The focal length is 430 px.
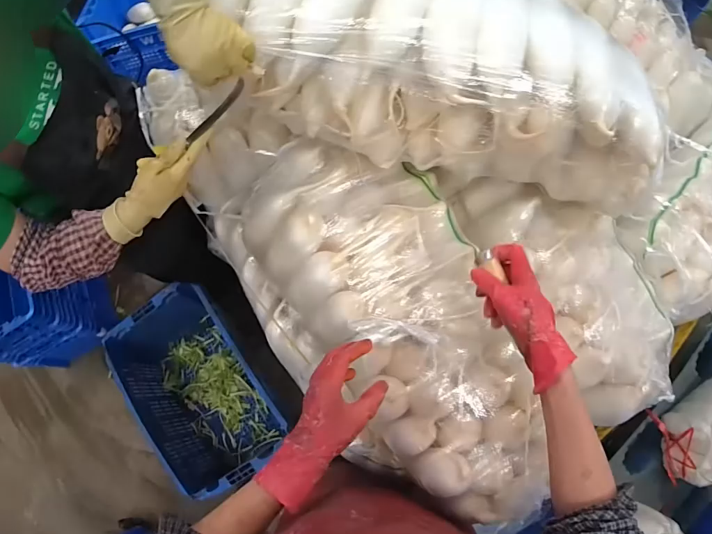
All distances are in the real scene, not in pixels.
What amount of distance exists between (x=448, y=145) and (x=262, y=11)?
308 millimetres

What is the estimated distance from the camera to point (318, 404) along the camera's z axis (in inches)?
17.31

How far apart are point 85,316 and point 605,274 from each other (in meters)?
1.490

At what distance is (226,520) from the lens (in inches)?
15.21

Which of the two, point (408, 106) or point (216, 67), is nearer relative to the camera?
point (216, 67)

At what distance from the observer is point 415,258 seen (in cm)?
60.8

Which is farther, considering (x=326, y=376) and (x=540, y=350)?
(x=326, y=376)

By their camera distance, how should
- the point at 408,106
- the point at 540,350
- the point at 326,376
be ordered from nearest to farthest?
1. the point at 540,350
2. the point at 326,376
3. the point at 408,106

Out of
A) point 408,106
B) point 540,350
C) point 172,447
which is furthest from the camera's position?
point 172,447

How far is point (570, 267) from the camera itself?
60.1 cm

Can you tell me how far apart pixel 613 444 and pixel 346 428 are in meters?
1.394

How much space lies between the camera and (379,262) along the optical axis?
0.597 meters

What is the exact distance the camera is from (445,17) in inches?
18.65

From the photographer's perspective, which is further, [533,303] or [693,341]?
[693,341]

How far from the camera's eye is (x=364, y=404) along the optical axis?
449 millimetres

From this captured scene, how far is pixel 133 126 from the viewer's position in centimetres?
70.6

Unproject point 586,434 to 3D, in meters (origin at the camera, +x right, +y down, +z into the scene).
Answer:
(0.243, 0.183, 0.383)

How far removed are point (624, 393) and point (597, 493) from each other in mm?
214

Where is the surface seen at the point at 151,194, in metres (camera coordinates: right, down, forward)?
(-0.270, -0.091, 0.511)

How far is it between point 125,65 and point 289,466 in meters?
1.214

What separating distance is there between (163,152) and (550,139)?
20.30 inches

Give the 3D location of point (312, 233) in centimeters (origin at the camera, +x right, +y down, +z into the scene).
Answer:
(-6.4, -4.9, 62.6)

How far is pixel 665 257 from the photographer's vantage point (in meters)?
0.608
